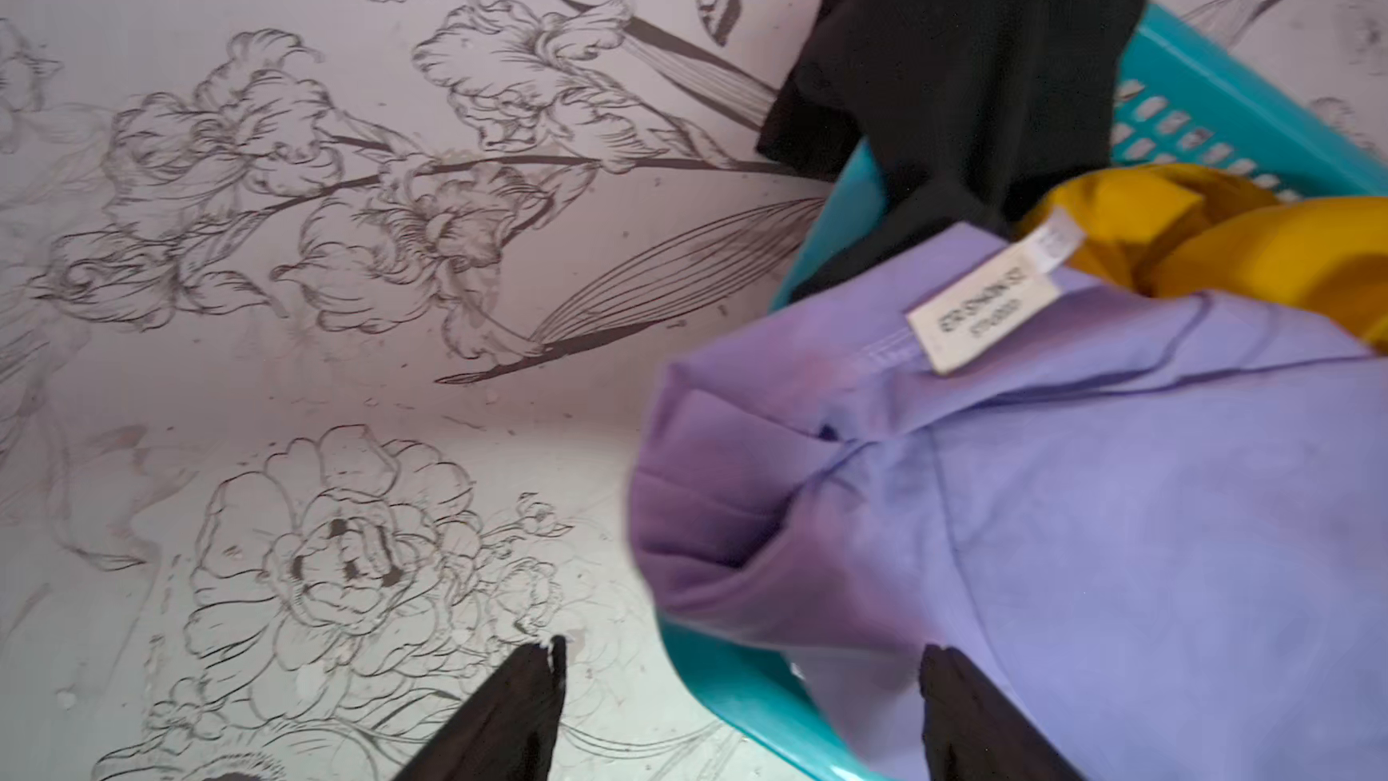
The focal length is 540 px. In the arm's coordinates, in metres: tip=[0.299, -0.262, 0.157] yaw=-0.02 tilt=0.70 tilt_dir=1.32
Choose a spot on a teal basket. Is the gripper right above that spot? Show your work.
Teal basket: at (1195, 109)
Where the gripper would land: (680, 569)
Offset right in the picture ≈ 0.168 m
Offset up in the picture ≈ 0.151 m
Picture right, in the arm's axes = (cos(yaw), sin(yaw)) = (cos(-0.02), sin(-0.02)) = (1.000, -0.020)
Picture up, in the arm's axes = (-sin(yaw), cos(yaw)) = (0.020, 1.000)
Move = offset right × picture right + offset up × picture up = 0.168 × (1.000, -0.020) + 0.151 × (0.020, 1.000) = (0.171, 0.148) m
Goal = tip + move = (0.299, -0.262) + (0.171, 0.148) = (0.470, -0.114) m
Distance to move = √(0.171² + 0.148²) = 0.226 m
Lined up (within 0.02 m)? 0.226 ≥ 0.02, so no
